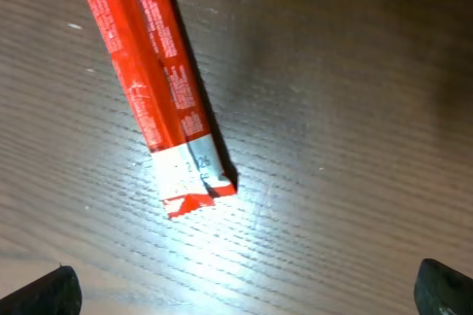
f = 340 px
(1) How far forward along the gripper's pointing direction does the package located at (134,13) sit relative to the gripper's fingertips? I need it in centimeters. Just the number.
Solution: 6.0
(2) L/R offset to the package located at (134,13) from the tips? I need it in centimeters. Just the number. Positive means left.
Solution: 3.8
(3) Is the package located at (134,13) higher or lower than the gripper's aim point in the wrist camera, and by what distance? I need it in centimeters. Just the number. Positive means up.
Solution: 7.3
